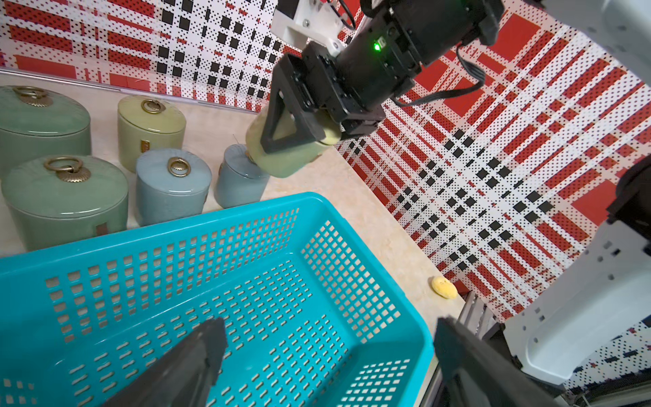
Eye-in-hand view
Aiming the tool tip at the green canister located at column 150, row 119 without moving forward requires 9.8 inches to the left and 1.5 inches up.
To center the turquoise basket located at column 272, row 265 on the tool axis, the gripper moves 3.6 inches to the left and 6.5 inches down.
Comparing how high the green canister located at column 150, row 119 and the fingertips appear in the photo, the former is higher.
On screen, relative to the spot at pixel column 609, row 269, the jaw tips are lower.
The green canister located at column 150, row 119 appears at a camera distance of 12.6 inches.
